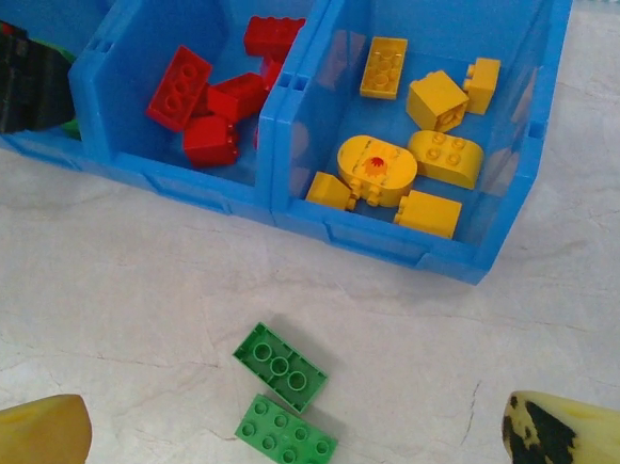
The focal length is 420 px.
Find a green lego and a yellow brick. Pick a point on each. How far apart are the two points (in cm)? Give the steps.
Green lego: at (299, 447), depth: about 27.6 cm
Yellow brick: at (380, 84), depth: about 37.3 cm
Offset in the image plane: about 29.0 cm
Depth offset = 37.3 - 27.6 = 9.7 cm
Straight-line distance = sqrt(offset in the image plane^2 + depth offset^2) = sqrt(29.0^2 + 9.7^2) = 30.6 cm
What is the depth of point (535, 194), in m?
0.34
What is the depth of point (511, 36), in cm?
34.8
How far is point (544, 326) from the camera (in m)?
0.30
